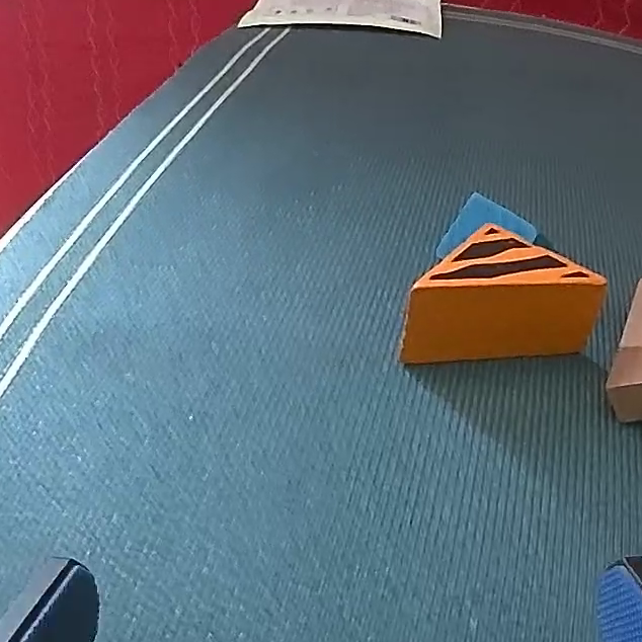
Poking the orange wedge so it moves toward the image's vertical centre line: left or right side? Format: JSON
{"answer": "right"}
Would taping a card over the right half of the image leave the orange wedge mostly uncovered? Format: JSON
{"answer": "no"}
